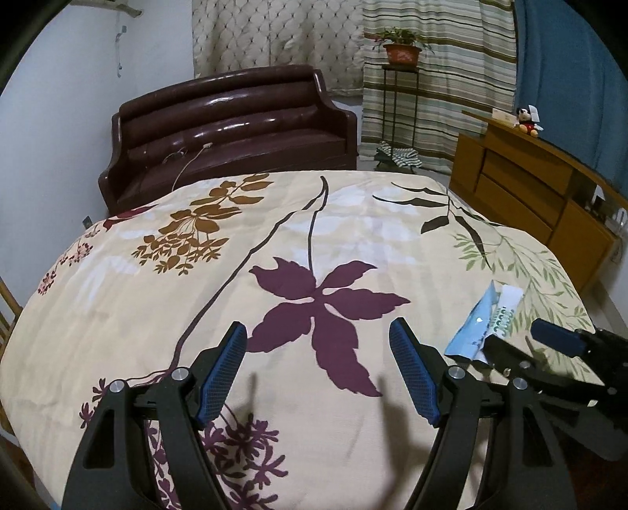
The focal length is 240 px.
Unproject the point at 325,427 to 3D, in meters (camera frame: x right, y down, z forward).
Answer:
(0.005, 0.096, 0.117)

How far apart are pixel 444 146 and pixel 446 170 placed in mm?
238

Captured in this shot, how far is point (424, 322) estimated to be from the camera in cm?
17.0

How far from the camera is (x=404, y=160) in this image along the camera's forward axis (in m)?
1.759

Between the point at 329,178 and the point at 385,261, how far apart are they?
247mm

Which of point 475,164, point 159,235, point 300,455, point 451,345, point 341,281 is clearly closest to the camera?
point 300,455

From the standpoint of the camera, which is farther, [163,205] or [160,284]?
[163,205]

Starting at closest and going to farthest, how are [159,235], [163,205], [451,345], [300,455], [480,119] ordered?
[300,455] < [451,345] < [159,235] < [163,205] < [480,119]

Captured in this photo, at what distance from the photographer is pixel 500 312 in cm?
15.6

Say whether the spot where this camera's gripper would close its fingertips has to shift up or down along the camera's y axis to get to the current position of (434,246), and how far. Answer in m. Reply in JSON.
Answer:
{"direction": "up", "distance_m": 0.053}

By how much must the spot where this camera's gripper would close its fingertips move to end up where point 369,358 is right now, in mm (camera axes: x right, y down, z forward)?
(35, 29, 21)

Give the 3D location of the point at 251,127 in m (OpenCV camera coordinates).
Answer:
(-0.538, -1.109, 1.685)

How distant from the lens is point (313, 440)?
111mm

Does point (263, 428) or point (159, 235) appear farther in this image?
point (159, 235)

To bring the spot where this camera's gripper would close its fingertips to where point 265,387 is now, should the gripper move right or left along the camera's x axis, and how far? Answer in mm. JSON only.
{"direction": "left", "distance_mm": 33}

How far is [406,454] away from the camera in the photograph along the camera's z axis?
100mm

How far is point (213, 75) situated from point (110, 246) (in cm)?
206.2

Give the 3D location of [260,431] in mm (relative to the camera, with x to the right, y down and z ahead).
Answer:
(-34, 99, 114)

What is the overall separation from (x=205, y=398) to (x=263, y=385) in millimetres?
81

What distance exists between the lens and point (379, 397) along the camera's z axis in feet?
0.426

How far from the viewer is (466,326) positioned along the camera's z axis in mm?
153

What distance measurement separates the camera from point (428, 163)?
6.398 ft

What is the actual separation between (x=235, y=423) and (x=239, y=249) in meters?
0.170

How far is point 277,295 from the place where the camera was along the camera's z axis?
0.194m

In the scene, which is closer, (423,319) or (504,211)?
(423,319)

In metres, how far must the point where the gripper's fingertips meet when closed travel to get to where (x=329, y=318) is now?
0.047

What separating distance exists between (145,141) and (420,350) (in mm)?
2225
